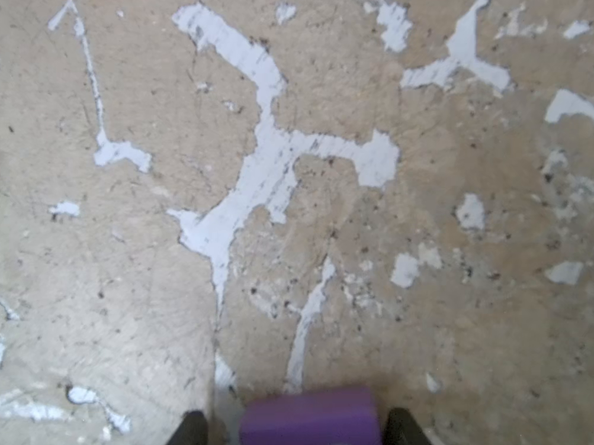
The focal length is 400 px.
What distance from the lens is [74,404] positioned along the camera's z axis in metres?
0.104

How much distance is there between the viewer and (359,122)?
0.345ft

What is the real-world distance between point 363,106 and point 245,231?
4.4 centimetres

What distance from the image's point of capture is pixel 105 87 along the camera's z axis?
108 mm

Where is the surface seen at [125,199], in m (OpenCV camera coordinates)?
(-0.046, -0.006, 0.106)

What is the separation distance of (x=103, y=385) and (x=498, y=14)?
138 millimetres

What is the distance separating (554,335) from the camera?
100 mm

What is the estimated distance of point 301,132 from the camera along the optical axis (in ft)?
0.346

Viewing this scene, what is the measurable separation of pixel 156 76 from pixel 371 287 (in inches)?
3.07

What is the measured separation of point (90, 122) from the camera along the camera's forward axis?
4.24 inches

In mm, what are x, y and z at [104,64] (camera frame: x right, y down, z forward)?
(-53, -41, 108)

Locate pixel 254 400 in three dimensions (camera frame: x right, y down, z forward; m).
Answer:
(-0.010, 0.041, 0.101)

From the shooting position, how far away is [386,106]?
0.105 m

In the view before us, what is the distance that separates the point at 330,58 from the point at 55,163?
7.9 cm

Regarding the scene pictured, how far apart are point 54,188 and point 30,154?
11mm

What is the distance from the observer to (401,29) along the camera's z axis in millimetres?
106

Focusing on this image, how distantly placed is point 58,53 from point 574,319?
15.0cm

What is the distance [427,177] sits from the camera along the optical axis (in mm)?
104
